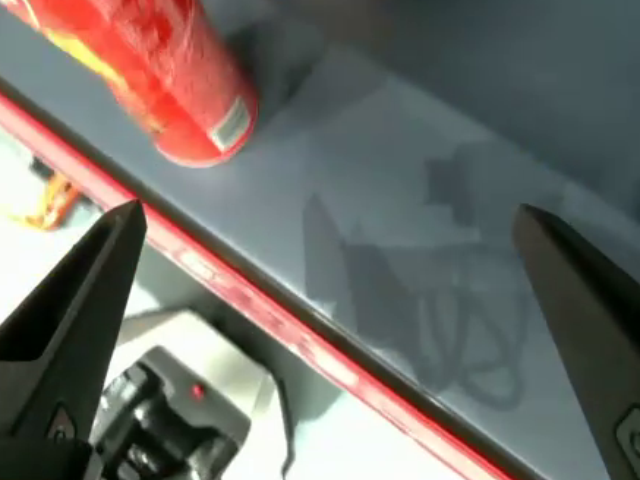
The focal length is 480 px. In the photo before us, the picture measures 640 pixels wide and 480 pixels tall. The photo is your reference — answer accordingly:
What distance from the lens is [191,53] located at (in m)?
0.195

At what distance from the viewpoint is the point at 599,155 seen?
276 millimetres

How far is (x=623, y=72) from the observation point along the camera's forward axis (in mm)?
283

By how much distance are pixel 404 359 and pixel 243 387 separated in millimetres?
826

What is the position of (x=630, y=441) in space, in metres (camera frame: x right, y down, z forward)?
(0.053, 0.034, 0.085)

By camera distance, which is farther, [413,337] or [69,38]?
[413,337]

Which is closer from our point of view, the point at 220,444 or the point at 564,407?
the point at 564,407

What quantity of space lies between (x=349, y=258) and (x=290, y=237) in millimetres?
36

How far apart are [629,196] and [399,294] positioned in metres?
0.137

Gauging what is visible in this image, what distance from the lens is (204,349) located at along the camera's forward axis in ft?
3.378

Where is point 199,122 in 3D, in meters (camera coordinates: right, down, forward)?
(-0.059, -0.058, 0.236)

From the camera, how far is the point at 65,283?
9.4 cm

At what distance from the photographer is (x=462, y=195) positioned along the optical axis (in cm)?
27.7

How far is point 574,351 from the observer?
0.334 feet

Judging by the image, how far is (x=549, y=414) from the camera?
0.830ft

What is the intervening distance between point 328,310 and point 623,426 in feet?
0.626

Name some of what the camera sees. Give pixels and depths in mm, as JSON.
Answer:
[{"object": "canister", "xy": [147, 43], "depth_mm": 172}]

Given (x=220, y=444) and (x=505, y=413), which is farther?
(x=220, y=444)
